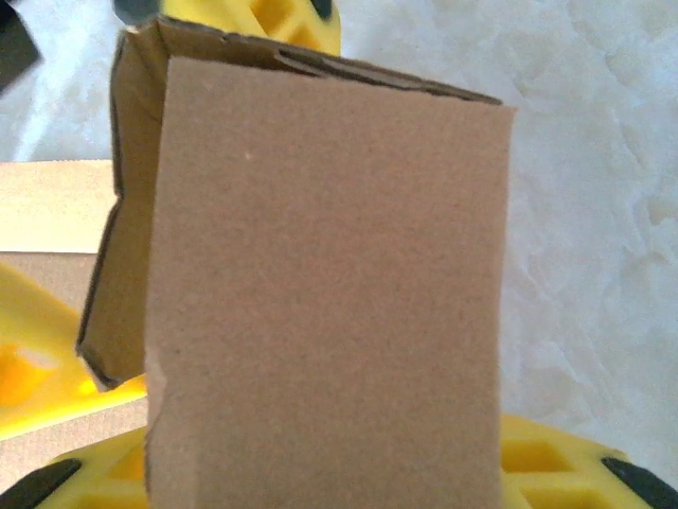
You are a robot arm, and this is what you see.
Q: From the spot at pixel [307, 480], how far is the spot at pixel [629, 267] in metres? Format: JSON
A: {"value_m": 0.202}
Q: Could you estimate how far the spot at pixel [600, 17] is from the camera in metres? Format: JSON
A: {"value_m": 0.208}
Q: Please report the distance between the lens and the spot at pixel [218, 454]. In metres, please. Format: JSON
A: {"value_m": 0.044}
Q: I need to know if the spot at pixel [650, 275] is closer than 0.1 meters to the camera. Format: JSON
A: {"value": false}
Q: Tell me the distance from the viewpoint to the spot at pixel [307, 480]. In metres, please. Format: JSON
A: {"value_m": 0.044}
Q: In this picture, how far from the camera is the spot at pixel [93, 424] in metres? Format: JSON
A: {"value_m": 0.210}
Q: If I'm looking through this camera, how far away is the spot at pixel [516, 293] in metres? Format: JSON
A: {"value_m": 0.195}
Q: Distance from camera to the spot at pixel [629, 267]: does it exceed 0.1 meters? Format: JSON
A: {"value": true}
